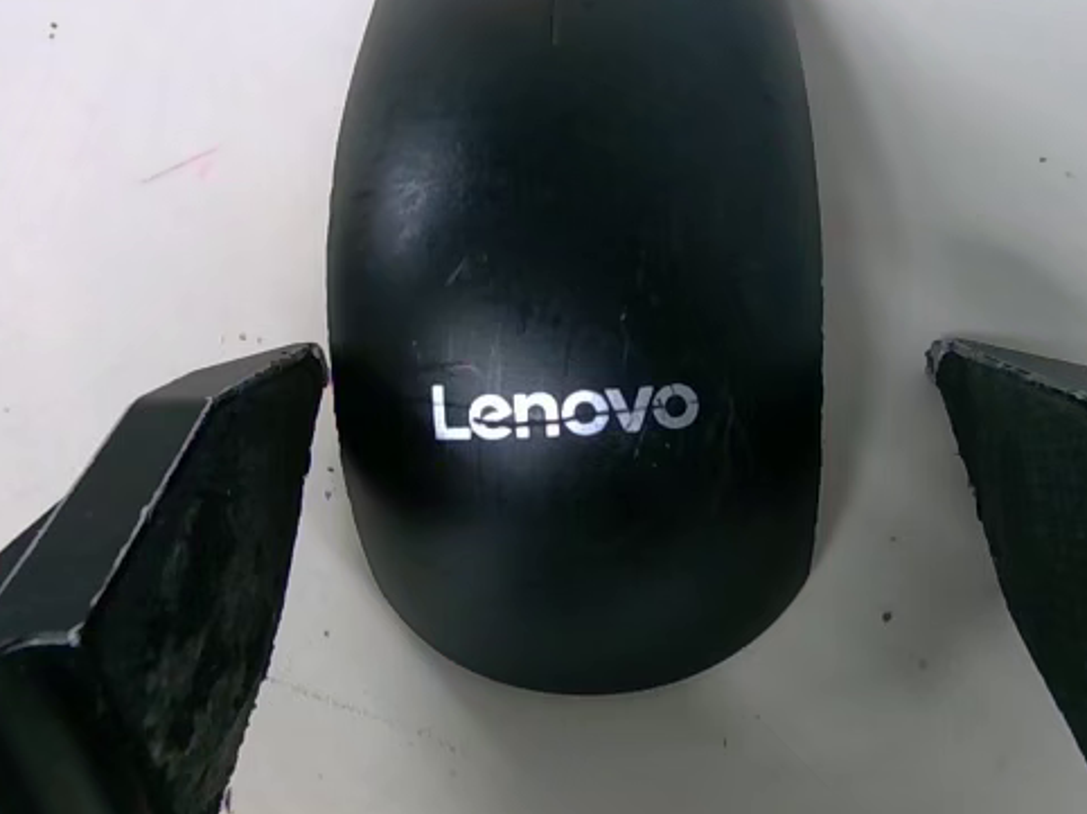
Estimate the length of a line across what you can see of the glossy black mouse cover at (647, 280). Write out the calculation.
Physical size ≈ 5.3 cm
Endpoints: (330, 280), (819, 280)
Size in the image = 819 − 330 = 489 px
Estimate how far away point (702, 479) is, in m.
0.08
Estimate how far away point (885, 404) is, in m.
0.10
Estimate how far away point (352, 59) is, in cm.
13.6
